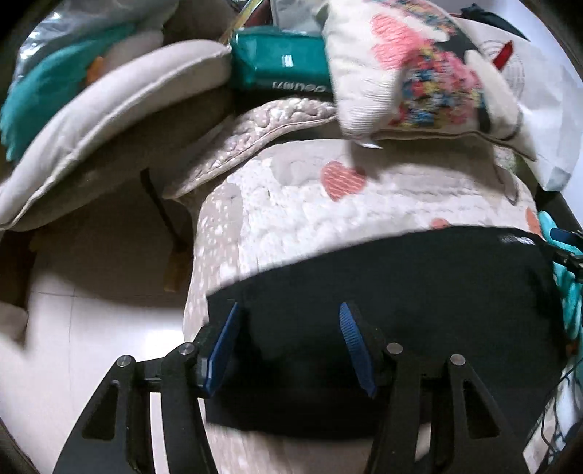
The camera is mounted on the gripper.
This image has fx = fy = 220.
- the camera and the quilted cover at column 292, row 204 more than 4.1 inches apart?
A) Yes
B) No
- A
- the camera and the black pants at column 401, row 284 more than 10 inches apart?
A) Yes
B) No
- B
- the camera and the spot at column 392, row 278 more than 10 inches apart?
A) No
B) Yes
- A
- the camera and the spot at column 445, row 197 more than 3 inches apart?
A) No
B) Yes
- B
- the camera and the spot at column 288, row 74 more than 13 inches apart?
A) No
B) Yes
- A
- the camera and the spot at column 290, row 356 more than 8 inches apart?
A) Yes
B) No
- B
